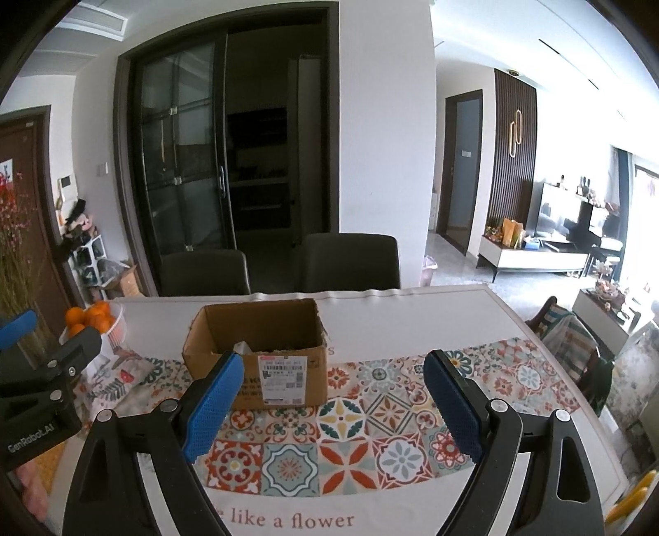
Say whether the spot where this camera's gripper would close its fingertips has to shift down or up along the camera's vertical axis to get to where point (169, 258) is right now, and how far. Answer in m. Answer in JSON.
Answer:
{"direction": "up", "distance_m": 0.131}

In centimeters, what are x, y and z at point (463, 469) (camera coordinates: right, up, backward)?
(21.9, -31.3, -30.0)

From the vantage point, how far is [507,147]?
194.2 centimetres

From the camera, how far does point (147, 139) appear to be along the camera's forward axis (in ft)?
3.92

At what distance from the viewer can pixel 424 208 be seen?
1542 millimetres

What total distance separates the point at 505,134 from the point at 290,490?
10.197 ft

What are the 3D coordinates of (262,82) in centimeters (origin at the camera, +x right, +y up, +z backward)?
(-90.5, 259.6, -242.4)

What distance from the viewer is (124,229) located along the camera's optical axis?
1.40m

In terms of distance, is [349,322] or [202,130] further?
[202,130]

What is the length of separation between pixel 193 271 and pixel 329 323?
0.53 meters

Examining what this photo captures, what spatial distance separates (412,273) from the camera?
5.851 feet

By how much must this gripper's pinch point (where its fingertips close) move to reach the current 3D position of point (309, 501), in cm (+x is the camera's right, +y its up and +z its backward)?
(-3.6, -29.1, -14.8)

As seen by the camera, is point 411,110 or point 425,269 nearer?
point 411,110

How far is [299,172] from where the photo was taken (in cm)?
158.4

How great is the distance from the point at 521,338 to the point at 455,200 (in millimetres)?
3522

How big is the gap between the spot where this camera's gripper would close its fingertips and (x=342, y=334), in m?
0.51

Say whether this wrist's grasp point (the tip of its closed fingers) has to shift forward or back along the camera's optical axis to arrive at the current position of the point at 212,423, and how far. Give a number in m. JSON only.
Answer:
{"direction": "back", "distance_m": 0.053}

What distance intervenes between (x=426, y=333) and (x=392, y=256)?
39.6 cm

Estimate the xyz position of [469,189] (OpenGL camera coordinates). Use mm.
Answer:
(1986, 1366, -3129)

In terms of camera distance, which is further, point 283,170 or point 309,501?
point 283,170

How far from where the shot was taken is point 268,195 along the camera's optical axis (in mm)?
3162

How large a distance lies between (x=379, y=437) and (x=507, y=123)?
299.4 centimetres

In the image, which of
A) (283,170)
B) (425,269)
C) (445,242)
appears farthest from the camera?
(445,242)

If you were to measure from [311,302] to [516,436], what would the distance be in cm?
45.0

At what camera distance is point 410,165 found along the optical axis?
1395 mm

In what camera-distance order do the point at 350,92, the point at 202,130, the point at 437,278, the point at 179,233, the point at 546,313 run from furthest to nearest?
the point at 437,278 > the point at 179,233 > the point at 202,130 > the point at 350,92 > the point at 546,313

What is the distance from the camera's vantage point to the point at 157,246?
1.60 m
